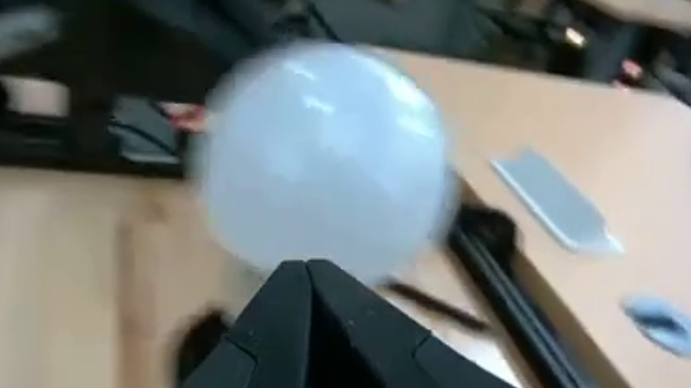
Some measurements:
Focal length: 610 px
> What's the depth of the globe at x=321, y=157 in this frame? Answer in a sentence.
It's about 13.8 centimetres away.
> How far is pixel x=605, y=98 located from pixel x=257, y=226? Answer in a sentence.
They're about 121.1 centimetres apart.
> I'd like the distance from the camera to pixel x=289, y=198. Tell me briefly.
Roughly 13.8 centimetres.
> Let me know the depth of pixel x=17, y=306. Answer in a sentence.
It's about 40.2 centimetres away.
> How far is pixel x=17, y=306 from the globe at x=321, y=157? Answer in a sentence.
My estimate is 35.7 centimetres.
